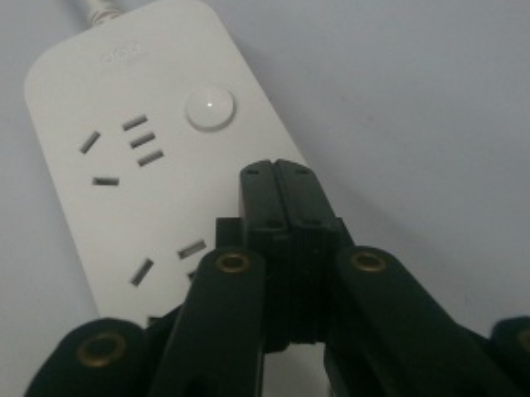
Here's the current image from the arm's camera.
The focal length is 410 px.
Can you estimate how wide the round button seen at column 209, row 108 actually is (millimeters)? No need to be exact. Reply in plain English.
That'd be about 14 mm.
At what distance from the camera does the round button seen at column 209, row 108 appear (millimeters)? No need to be exact. Reply in plain English.
I'd estimate 120 mm.
